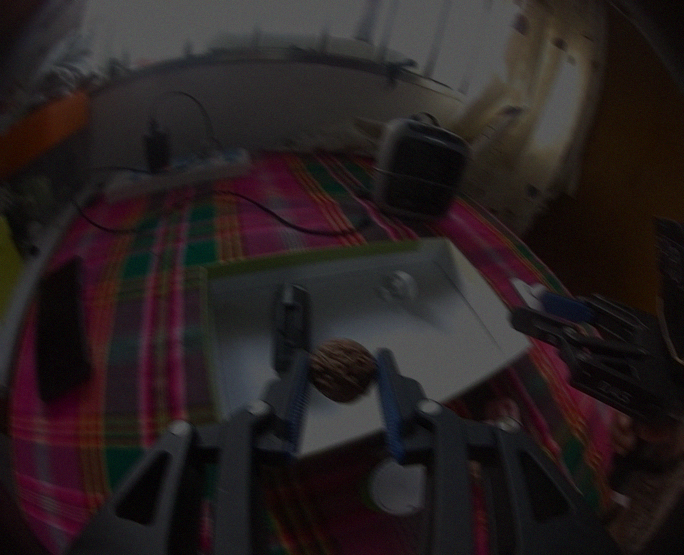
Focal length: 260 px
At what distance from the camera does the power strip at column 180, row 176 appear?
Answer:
32.0 centimetres
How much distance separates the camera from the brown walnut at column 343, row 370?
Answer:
10.5 centimetres
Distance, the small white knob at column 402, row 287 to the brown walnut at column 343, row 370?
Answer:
13.9 centimetres
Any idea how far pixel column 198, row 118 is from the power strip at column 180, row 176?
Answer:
18.2 centimetres
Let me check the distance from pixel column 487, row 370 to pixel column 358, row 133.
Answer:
48.5 centimetres
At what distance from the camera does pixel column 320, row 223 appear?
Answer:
30.5 centimetres
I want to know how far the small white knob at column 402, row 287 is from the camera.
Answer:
22.8 centimetres
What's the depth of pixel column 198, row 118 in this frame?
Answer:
38.3 centimetres
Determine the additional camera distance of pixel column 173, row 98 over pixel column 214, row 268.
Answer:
14.2 centimetres
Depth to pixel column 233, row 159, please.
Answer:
34.9 centimetres
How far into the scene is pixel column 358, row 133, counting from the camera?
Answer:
47.1 centimetres
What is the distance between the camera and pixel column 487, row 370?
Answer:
20.1 centimetres
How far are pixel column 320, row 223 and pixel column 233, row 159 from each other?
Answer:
19.5 centimetres
